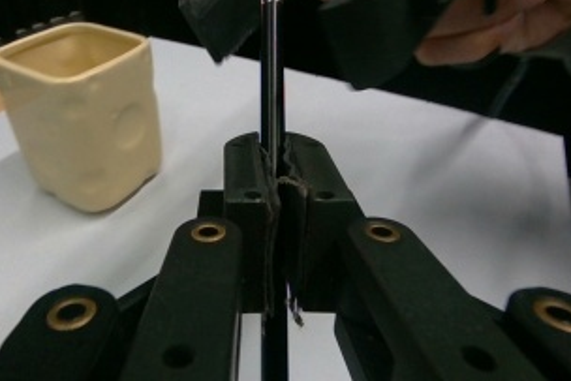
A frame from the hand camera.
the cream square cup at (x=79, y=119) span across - 10 centimetres.
